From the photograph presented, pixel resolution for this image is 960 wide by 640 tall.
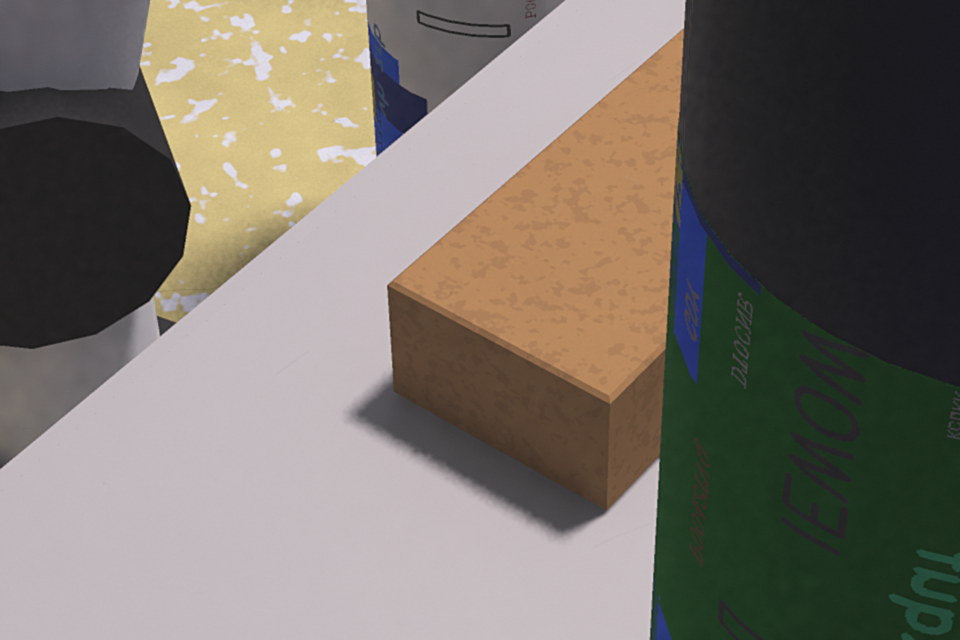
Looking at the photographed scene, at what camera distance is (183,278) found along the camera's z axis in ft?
2.43

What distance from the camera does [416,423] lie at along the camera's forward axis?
1.349ft

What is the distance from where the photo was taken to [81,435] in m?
0.41

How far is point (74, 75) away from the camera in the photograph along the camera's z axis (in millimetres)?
540

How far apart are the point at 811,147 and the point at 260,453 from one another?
220mm

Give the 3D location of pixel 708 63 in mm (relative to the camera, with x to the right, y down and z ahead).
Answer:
(21, -24, 214)

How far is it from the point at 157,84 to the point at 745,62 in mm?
627

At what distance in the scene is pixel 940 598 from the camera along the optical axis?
22.8cm

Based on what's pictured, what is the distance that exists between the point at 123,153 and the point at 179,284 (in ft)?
0.65

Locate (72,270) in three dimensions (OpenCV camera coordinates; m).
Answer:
(-0.100, -0.012, 0.564)

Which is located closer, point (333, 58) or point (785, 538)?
point (785, 538)

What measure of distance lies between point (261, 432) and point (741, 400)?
192 mm

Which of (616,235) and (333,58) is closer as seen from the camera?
(616,235)

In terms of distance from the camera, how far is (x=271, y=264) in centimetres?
44.2

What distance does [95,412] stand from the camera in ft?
1.36

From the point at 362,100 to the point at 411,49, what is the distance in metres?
0.18

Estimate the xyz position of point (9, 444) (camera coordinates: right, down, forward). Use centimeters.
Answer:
(-12.8, 3.4, 62.4)

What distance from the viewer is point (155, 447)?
408 millimetres

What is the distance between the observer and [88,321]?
1.891ft

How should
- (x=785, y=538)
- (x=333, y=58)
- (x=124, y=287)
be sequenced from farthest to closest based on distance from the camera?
1. (x=333, y=58)
2. (x=124, y=287)
3. (x=785, y=538)

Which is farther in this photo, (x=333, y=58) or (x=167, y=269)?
(x=333, y=58)

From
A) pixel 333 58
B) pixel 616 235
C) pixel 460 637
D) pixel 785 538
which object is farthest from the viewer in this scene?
pixel 333 58

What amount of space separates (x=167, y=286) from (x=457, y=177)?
29.6 cm
